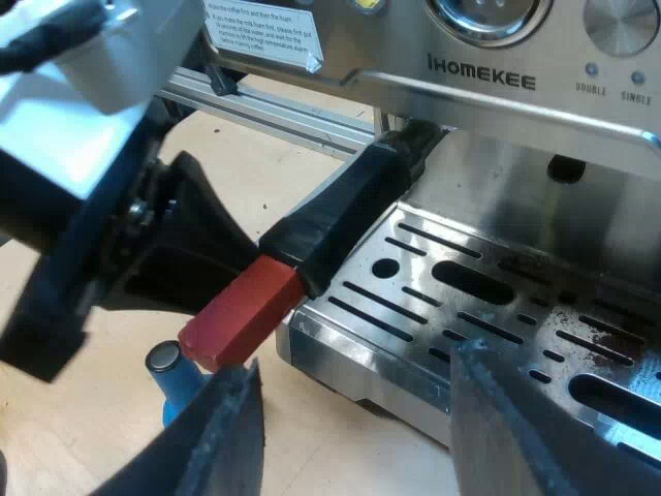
front-most of the point at (336, 32), the point at (119, 381) = The point at (336, 32)
the point at (340, 226) depth from viewpoint = 11 inches
the point at (327, 49) depth value = 10 inches
